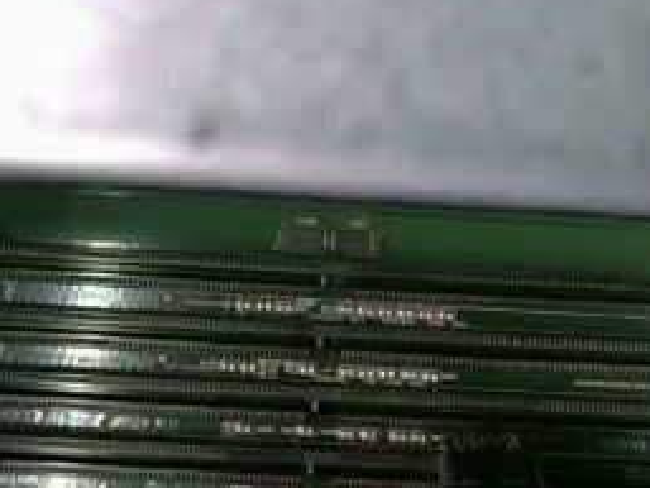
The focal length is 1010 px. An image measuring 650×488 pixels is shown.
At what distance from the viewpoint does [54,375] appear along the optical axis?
0.578 feet

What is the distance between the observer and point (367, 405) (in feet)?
0.568

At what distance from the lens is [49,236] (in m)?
0.177

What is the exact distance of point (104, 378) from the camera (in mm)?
176

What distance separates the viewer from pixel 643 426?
0.170 m

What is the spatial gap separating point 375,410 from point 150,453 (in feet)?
0.126

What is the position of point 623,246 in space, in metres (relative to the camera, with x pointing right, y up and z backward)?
(0.052, -0.001, -0.170)

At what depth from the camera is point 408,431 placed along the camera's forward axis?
0.172m

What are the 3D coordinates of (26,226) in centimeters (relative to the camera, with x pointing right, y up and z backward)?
(-5.0, 0.3, -17.7)

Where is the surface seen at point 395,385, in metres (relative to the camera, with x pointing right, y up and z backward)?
(0.012, -0.024, -0.173)

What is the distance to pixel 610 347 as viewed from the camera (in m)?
0.171

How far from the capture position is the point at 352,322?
0.569 feet

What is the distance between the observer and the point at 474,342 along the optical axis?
172 mm
